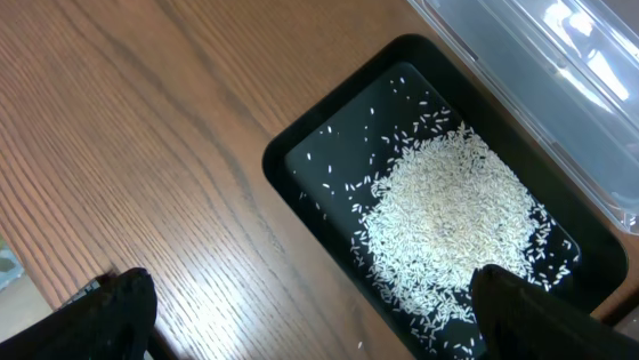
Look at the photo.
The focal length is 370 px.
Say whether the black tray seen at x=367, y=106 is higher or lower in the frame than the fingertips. In the frame, the black tray seen at x=367, y=106 appears higher than the fingertips.
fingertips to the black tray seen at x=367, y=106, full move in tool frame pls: Shift 5.5 cm to the right, 4.3 cm down and 26.8 cm forward.
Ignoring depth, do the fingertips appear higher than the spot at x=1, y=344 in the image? Yes.
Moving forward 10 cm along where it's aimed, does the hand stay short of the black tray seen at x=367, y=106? yes
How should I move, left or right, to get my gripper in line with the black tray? The answer is right.
